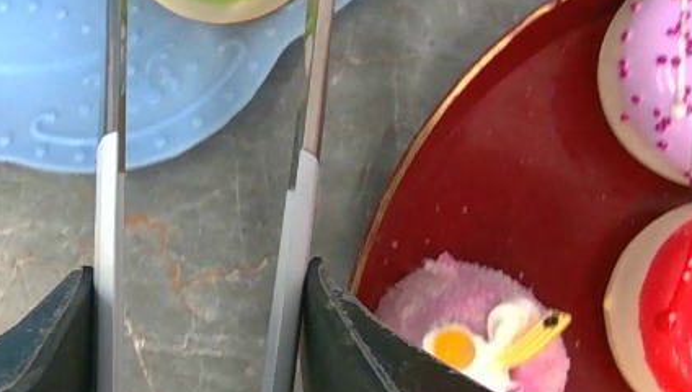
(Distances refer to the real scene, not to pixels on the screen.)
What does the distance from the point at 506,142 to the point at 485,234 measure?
0.030 m

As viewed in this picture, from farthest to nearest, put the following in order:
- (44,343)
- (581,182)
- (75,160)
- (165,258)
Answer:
(581,182), (165,258), (75,160), (44,343)

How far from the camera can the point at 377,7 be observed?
241mm

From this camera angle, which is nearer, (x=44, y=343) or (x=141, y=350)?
(x=44, y=343)

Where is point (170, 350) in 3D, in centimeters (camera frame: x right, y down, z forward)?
(-5.6, 4.9, 21.9)

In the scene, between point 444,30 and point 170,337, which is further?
point 444,30

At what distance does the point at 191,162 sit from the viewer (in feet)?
0.740

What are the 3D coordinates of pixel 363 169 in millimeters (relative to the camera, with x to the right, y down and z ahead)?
(4, -9, 235)

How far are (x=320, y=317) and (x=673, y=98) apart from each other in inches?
5.57

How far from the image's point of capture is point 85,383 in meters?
0.115

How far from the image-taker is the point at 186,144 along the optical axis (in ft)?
0.671

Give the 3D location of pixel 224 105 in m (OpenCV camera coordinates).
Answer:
(-0.037, -0.027, 0.209)

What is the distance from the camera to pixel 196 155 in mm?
226

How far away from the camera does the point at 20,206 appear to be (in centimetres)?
21.5

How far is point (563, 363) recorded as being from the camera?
0.207 m

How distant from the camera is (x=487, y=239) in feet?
0.770

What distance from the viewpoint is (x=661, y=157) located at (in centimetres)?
22.5

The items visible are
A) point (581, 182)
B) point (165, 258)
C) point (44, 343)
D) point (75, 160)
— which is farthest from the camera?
point (581, 182)

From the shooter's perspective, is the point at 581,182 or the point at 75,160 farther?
the point at 581,182

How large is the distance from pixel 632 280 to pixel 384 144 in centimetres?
8.2

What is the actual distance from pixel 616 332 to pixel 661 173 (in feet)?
0.166

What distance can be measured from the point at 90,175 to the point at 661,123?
0.170m

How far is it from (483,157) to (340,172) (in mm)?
45
